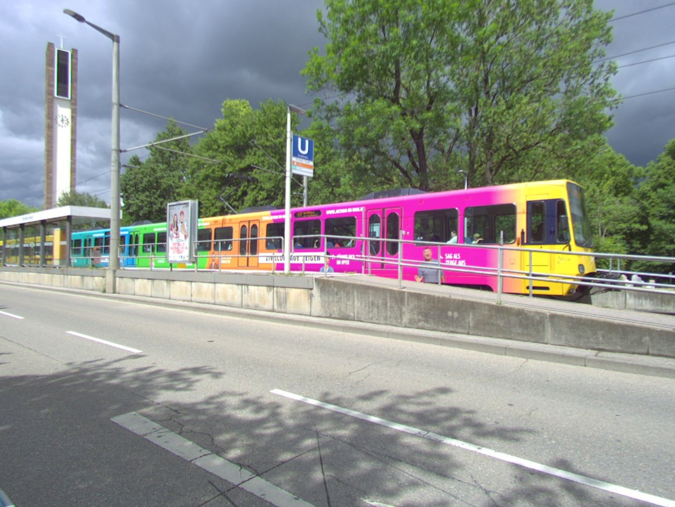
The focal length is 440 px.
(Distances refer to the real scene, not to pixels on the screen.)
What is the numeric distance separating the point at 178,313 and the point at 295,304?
344cm

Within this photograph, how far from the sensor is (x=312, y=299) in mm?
9602

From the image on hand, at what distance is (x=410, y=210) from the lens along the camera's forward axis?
1447 centimetres

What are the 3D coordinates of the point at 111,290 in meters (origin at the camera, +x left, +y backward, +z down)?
(8.37, -15.84, 1.35)

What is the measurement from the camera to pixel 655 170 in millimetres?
57447

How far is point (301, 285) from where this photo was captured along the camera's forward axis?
9798 millimetres

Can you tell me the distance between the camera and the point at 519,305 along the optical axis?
7.16m

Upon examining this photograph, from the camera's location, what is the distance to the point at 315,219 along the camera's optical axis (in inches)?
674

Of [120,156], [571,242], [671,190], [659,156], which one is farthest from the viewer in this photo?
[659,156]

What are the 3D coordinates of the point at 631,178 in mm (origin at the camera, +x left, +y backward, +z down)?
(-40472, -62440, -10093)

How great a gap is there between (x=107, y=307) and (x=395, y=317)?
901cm

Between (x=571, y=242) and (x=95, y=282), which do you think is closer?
(x=571, y=242)

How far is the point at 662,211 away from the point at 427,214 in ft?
153

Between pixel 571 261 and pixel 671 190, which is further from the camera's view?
pixel 671 190

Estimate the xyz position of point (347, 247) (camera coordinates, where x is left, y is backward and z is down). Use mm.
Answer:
(-337, -16079, -207)

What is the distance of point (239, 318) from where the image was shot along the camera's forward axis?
10.2 meters

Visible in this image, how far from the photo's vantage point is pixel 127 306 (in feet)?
42.0

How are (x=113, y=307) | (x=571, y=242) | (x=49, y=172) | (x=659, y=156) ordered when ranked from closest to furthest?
(x=571, y=242) < (x=113, y=307) < (x=659, y=156) < (x=49, y=172)

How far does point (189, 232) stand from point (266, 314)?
4.40 meters

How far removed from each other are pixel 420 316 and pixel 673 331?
3532 millimetres

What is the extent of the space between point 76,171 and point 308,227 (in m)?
66.7

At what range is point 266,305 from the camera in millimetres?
10542

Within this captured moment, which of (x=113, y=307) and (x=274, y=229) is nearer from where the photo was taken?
(x=113, y=307)
